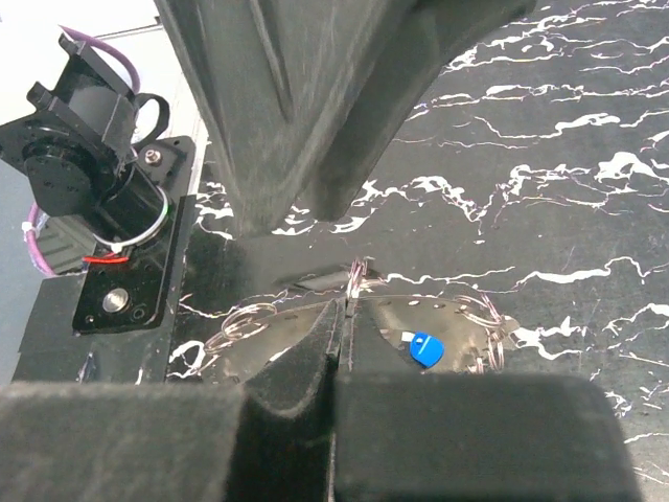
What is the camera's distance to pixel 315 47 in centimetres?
11.1

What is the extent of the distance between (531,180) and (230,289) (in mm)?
250

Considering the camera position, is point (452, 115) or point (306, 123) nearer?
point (306, 123)

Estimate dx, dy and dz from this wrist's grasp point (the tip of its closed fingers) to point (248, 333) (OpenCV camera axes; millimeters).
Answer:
(-65, 39, 179)

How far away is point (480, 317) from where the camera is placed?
298 millimetres

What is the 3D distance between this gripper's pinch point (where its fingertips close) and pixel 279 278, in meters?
0.205

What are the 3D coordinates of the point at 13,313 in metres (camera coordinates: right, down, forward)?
(-0.260, 0.051, 0.386)

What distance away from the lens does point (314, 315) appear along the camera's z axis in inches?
12.78

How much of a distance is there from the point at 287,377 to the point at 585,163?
348mm

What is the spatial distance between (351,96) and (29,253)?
0.409 metres

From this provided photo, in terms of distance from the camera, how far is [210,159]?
43.6 centimetres

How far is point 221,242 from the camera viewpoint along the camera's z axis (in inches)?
14.97

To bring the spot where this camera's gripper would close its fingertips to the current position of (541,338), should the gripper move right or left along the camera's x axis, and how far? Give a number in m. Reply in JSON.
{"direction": "right", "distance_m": 0.131}

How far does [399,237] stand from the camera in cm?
34.6

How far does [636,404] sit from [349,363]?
248 mm

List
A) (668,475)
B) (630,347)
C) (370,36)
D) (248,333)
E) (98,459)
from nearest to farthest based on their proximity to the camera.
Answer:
(98,459), (370,36), (668,475), (630,347), (248,333)

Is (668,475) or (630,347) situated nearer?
(668,475)

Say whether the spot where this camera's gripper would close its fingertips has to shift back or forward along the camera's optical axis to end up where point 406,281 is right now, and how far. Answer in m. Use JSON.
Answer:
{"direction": "forward", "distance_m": 0.176}

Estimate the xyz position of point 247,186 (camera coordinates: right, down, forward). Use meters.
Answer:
(-0.024, -0.018, 0.127)

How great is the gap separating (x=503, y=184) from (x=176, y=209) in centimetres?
27.7

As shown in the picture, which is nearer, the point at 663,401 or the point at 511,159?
the point at 663,401

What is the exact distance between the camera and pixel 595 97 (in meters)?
0.379

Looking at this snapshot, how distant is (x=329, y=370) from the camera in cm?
8.6

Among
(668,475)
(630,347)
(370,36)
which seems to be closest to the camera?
(370,36)

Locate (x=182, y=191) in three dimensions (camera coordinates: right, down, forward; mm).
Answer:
(-136, -53, 420)

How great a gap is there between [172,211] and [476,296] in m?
0.263

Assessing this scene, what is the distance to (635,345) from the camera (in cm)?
26.8
